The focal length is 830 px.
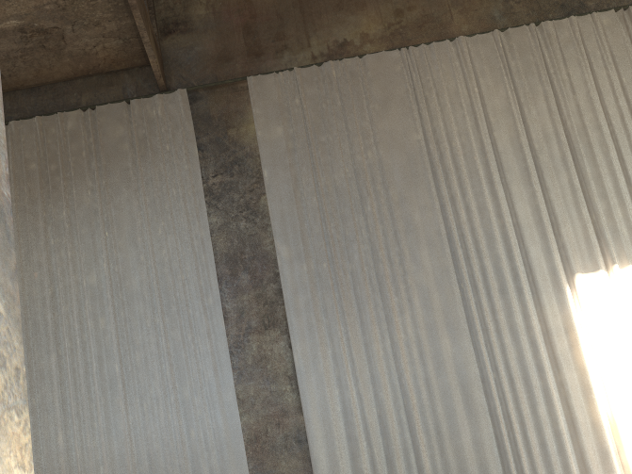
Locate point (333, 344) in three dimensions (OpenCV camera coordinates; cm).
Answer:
(26, 155, 1184)

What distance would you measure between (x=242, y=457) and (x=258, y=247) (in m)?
3.21

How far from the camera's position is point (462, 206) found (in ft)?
41.5

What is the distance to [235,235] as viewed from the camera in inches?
500

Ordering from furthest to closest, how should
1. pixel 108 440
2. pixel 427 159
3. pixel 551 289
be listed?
pixel 427 159 → pixel 551 289 → pixel 108 440

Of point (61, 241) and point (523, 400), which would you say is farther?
point (61, 241)

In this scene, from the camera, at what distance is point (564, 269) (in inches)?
483

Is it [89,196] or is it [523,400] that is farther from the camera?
[89,196]

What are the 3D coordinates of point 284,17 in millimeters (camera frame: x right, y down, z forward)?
(-529, -3599, 14206)

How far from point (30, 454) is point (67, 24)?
1024 centimetres

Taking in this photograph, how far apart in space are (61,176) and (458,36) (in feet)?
22.1

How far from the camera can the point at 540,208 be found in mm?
12549

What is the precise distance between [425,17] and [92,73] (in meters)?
5.52

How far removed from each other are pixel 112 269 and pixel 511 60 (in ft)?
23.0

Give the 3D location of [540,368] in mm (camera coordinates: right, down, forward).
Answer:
(3137, 1853, 11614)

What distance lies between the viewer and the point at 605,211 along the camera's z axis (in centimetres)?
1257

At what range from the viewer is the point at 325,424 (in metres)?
11.4

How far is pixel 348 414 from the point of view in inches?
449

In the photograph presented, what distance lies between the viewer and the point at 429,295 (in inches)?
475

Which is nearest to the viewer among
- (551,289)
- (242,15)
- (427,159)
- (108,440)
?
(108,440)

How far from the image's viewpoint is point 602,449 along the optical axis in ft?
36.6

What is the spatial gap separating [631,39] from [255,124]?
6061 mm

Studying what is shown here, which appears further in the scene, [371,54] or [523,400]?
[371,54]
